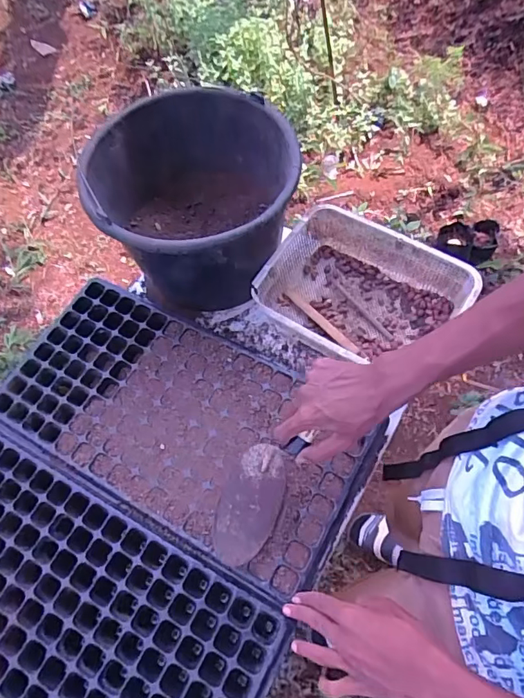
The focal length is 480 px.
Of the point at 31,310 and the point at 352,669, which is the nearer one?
the point at 352,669

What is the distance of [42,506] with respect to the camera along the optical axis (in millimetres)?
640

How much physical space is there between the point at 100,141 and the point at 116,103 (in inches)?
74.59

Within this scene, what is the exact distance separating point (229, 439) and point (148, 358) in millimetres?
182

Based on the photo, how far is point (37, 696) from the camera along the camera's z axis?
0.539 meters

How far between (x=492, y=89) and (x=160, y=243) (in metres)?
2.105

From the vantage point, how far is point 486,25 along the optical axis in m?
2.122

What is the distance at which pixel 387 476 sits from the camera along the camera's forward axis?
0.707m

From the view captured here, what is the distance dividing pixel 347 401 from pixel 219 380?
0.248 m

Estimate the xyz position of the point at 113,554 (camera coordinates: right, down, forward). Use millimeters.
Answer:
(-187, 260, 604)

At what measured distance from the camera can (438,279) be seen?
0.742m

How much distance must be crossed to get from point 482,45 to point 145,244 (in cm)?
224.0

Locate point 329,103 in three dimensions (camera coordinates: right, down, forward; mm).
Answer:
(250, -916, 1784)

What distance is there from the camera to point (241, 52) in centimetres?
192.0

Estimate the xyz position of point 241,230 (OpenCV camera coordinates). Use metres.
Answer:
(-0.026, -0.149, 0.600)

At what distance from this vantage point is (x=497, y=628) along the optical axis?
0.428 m

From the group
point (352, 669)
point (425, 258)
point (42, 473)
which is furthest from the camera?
point (425, 258)

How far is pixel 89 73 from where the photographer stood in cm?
242.2

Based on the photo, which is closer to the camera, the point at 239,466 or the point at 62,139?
the point at 239,466

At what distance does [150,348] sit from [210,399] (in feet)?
0.428

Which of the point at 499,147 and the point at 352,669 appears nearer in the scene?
the point at 352,669

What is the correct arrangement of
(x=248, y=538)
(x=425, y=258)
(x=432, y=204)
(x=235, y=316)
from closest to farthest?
(x=248, y=538)
(x=425, y=258)
(x=235, y=316)
(x=432, y=204)

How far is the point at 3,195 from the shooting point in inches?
79.60
